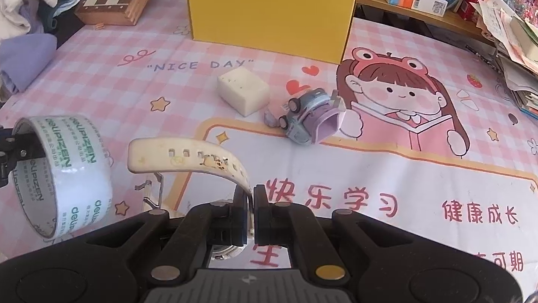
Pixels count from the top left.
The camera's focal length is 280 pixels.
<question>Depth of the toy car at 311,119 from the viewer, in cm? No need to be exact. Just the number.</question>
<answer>26</answer>
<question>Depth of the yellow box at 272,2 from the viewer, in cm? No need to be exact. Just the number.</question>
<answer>35</answer>
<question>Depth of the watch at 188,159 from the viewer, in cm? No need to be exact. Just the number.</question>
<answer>11</answer>
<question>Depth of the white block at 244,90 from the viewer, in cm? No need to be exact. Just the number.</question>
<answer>32</answer>
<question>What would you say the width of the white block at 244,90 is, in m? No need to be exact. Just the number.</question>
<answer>0.06</answer>
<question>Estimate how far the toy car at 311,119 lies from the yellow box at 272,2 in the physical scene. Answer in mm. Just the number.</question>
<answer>186</answer>
